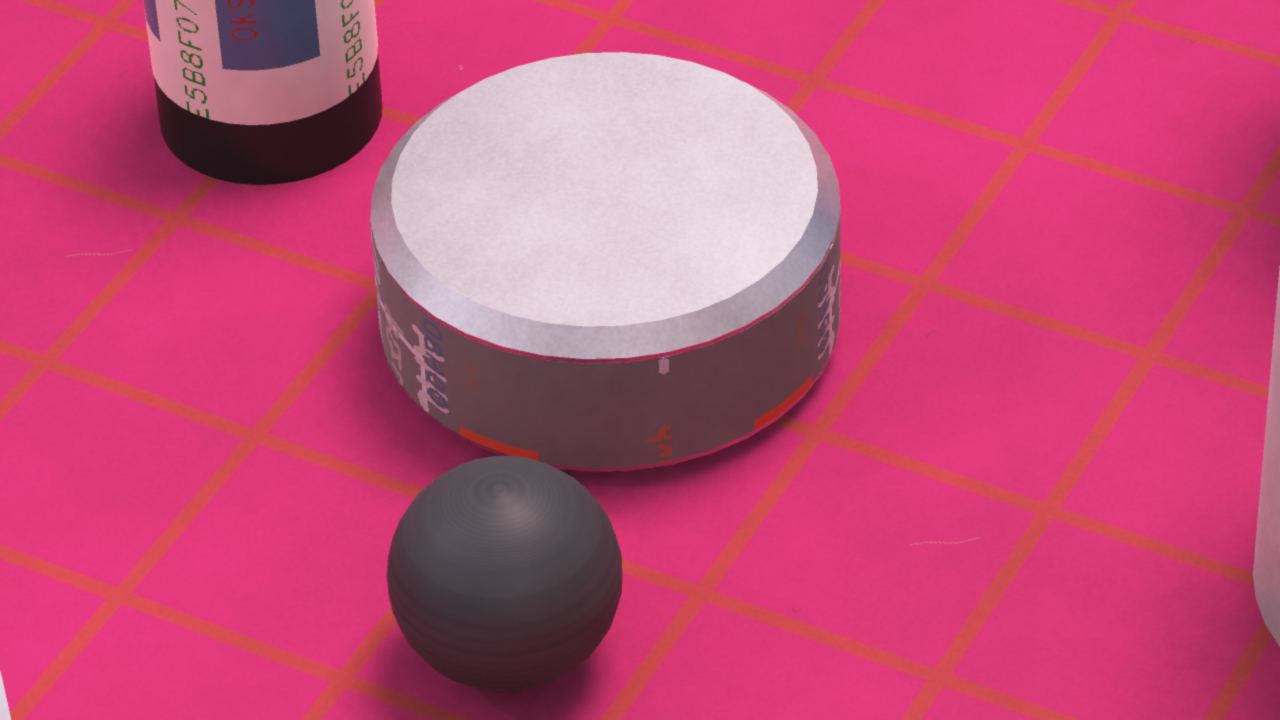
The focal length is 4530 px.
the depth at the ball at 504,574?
74.4 cm.

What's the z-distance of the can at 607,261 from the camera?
80.0 cm.

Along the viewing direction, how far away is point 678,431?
80.1 cm.

